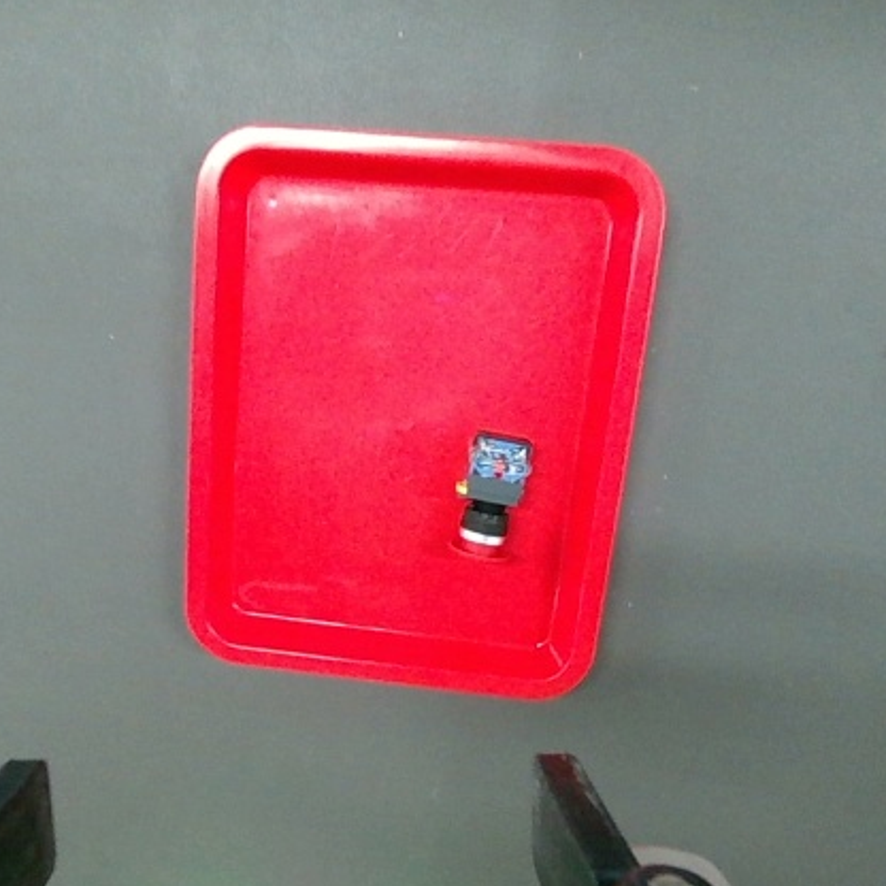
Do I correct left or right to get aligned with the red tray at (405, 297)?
Pretty sure it's right.

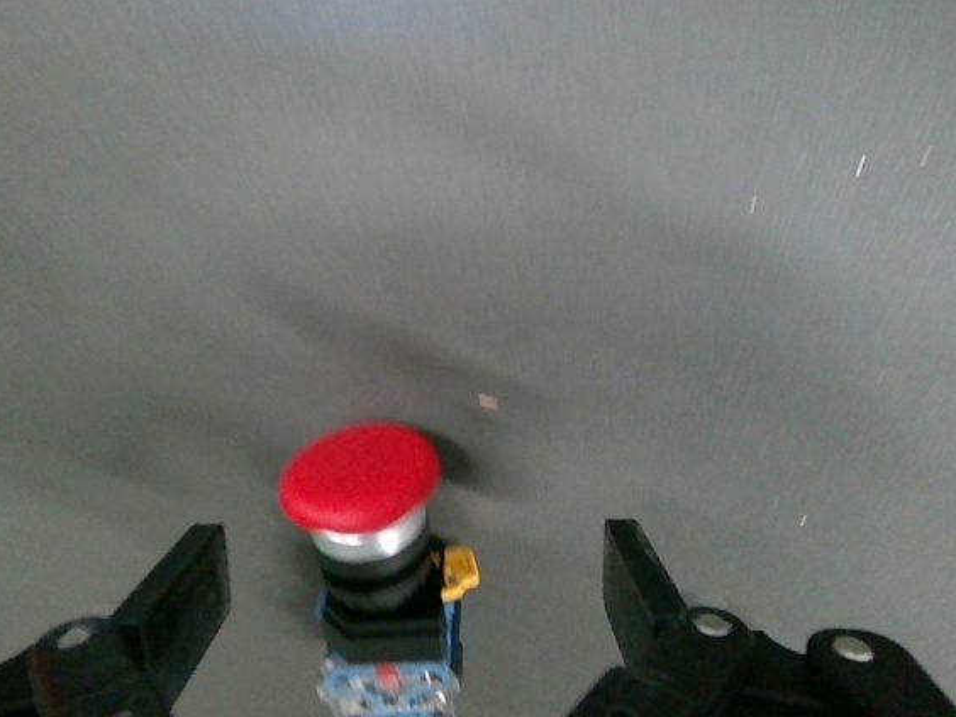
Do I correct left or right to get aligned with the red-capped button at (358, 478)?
Pretty sure it's left.

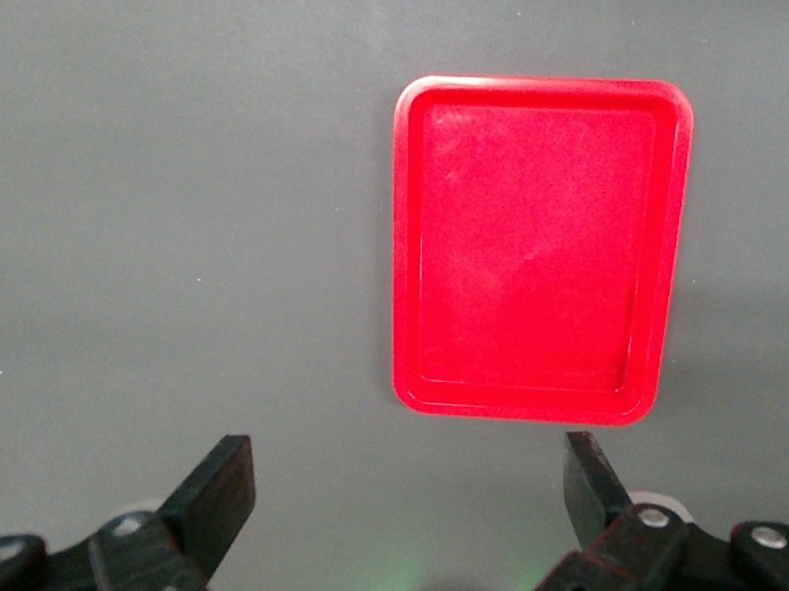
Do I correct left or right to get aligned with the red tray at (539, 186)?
Pretty sure it's right.

